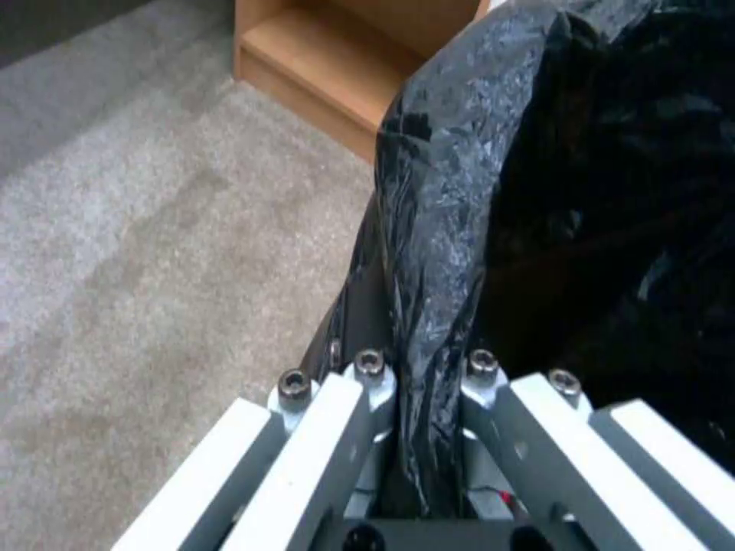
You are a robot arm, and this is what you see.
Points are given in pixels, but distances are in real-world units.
Pixel (276, 240) and pixel (66, 424) are twenty-nine centimetres apart.
Ranking pixel (117, 57) and pixel (276, 324) by depth, the farther comes out as pixel (117, 57).
In camera coordinates, pixel (276, 240) has a depth of fifty-five centimetres.
In this photo, of pixel (66, 424) and pixel (80, 157), the more distant one is pixel (80, 157).
Measured point to point, pixel (117, 57) and pixel (73, 156) are twenty-one centimetres apart.
